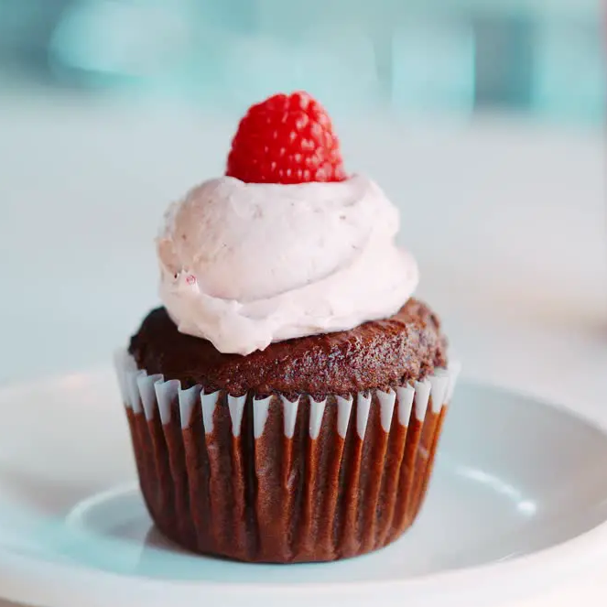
How big is the frosting swirl near x=282, y=261 along its longest side? Answer in m. Answer: 0.051 meters
For this image, determine the depth of the paper cupcake liner near x=283, y=466. Answer in m. Answer: 0.370 meters
To grasp the raspberry near x=286, y=143, what opening width is needed? Answer in m. Answer: 0.022 meters
I'm wondering whether the cupcake near x=287, y=357 is less wide than 0.03 meters. Answer: no
